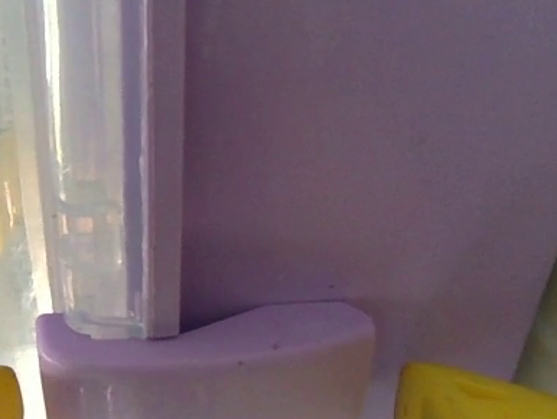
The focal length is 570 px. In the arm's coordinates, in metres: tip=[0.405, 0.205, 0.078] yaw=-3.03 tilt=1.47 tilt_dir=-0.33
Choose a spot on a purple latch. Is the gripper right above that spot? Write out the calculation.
Purple latch: at (201, 402)
Where the gripper would land: (493, 375)
Offset right in the image ≈ 0.012 m, after correcting for the viewing angle (in raw pixels, the point is left of the landing spot)
Offset up in the image ≈ 0.004 m
Image right, in the arm's axes = (cos(yaw), sin(yaw)) = (cos(-3.03), sin(-3.03)) = (-0.994, -0.111)
Image up, in the arm's axes = (-sin(yaw), cos(yaw)) = (0.111, -0.994)
Move = offset right * image right + offset up * image up = 0.012 * (-0.994, -0.111) + 0.004 * (0.111, -0.994) = (-0.011, -0.005) m
Target = tip + move = (0.405, 0.205) + (-0.011, -0.005) = (0.394, 0.200) m
Length of the move = sqrt((-0.011)^2 + (-0.005)^2) = 0.012 m
Lined up (within 0.02 m)? 0.012 < 0.02, so yes
